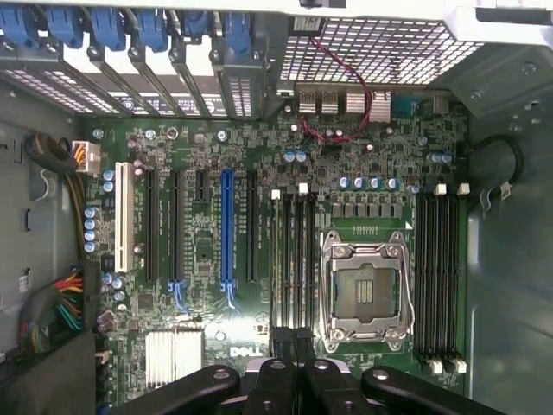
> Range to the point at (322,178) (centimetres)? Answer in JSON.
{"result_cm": 28.8}
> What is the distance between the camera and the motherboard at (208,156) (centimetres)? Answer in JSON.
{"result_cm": 28.2}
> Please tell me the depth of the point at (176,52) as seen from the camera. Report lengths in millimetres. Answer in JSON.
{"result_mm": 173}
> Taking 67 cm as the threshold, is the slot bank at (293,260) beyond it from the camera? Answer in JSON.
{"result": false}
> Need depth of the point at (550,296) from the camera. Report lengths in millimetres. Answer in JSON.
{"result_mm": 215}
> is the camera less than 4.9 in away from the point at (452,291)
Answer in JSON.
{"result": false}
